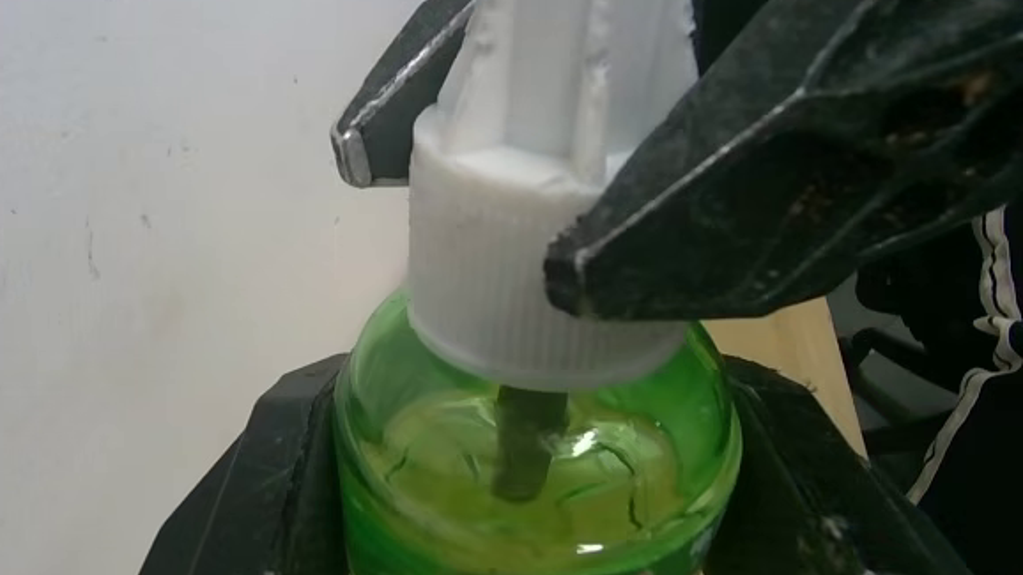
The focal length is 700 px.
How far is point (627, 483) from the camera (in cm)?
6.5
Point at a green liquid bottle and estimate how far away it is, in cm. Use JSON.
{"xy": [584, 542], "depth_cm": 6.4}
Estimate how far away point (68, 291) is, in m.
0.227
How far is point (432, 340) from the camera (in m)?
0.064
